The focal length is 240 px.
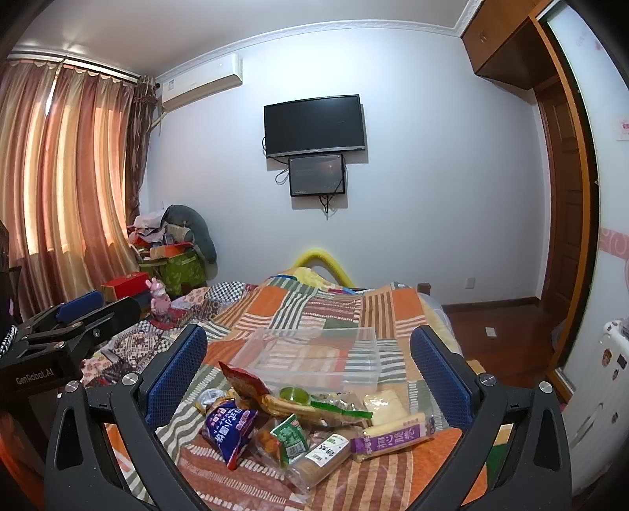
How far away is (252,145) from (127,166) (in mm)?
1256

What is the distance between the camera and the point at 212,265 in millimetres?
2039

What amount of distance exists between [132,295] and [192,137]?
4.922 ft

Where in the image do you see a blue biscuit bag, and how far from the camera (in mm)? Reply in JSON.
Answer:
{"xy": [230, 431], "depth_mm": 244}

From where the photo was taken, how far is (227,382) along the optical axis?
44.6 cm

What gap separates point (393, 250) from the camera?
1729 mm

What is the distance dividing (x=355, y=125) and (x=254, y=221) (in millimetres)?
1054

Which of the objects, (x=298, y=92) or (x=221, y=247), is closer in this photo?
(x=298, y=92)

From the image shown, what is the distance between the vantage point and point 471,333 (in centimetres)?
140.7

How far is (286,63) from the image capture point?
1.494 meters

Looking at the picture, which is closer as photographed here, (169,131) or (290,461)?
(290,461)

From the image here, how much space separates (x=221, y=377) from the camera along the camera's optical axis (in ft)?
1.512

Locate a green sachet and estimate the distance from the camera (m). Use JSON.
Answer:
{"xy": [291, 436], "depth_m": 0.238}

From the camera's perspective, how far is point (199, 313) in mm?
1211

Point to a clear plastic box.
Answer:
(315, 356)

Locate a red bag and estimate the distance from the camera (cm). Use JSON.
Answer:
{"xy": [244, 383], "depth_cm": 31.6}

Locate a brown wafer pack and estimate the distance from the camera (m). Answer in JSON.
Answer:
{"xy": [320, 458], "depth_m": 0.213}

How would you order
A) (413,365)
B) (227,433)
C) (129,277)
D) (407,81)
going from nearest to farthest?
(227,433) < (413,365) < (129,277) < (407,81)

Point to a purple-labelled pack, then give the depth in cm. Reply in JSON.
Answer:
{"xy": [393, 434], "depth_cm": 23.7}

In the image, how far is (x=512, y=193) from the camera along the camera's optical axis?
139.1cm

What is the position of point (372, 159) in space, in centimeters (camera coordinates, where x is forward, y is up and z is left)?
(159.0, 72.7, -46.5)

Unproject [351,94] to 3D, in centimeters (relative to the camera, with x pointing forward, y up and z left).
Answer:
(148.4, 124.1, -32.7)

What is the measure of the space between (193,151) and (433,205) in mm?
2031
